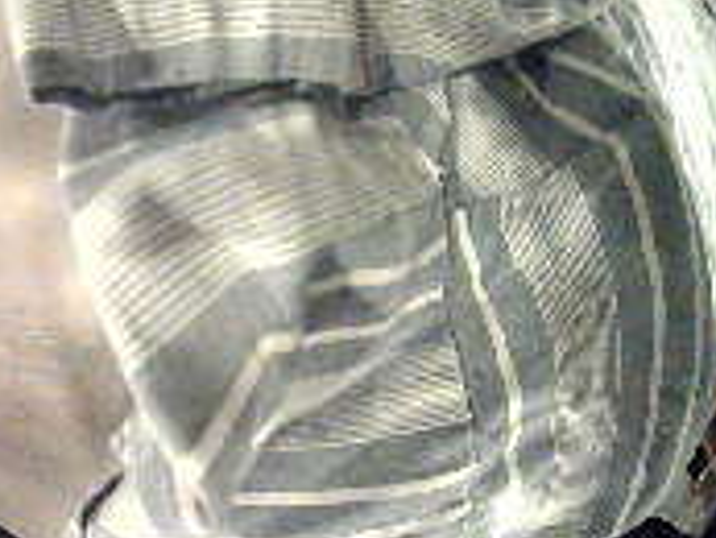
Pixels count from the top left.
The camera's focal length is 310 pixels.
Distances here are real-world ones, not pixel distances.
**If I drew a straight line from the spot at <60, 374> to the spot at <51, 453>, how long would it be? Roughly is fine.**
Going straight from the spot at <60, 374> to the spot at <51, 453> covers 7 cm.

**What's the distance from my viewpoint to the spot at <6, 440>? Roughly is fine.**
Looking through the camera, the spot at <6, 440> is about 10 cm away.

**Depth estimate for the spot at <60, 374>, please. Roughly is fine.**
The distance from the camera to the spot at <60, 374> is 9 cm.

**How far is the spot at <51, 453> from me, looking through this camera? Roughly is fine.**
Relative to the camera, the spot at <51, 453> sits at a depth of 10 cm.

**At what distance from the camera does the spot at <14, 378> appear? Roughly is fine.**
The spot at <14, 378> has a depth from the camera of 9 cm.

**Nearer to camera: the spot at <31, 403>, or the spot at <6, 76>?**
Of the two, the spot at <31, 403> and the spot at <6, 76>, the one nearest the camera is the spot at <6, 76>.

